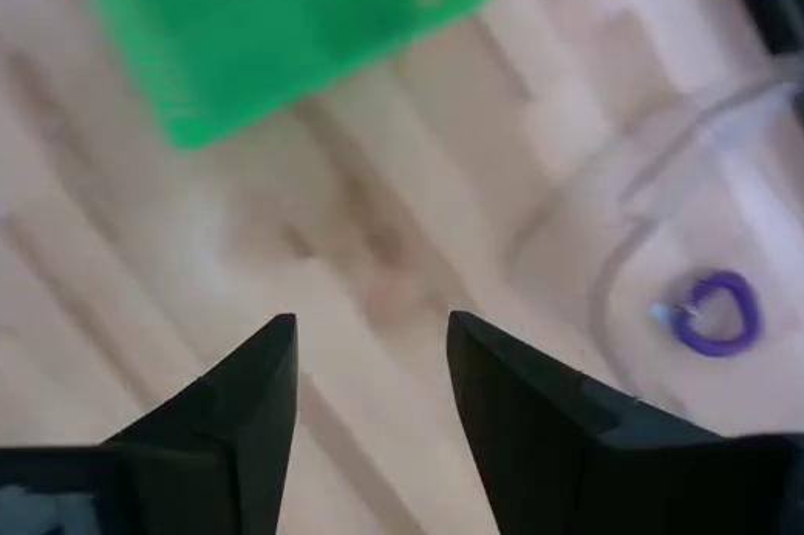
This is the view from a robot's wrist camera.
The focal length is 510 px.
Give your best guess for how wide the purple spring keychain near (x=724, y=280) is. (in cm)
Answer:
4.6 cm
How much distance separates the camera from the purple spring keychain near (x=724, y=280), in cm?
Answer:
28.4 cm
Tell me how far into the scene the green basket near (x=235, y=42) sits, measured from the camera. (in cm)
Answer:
25.9 cm
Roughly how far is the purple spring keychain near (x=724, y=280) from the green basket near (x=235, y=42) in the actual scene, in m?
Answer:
0.301 m
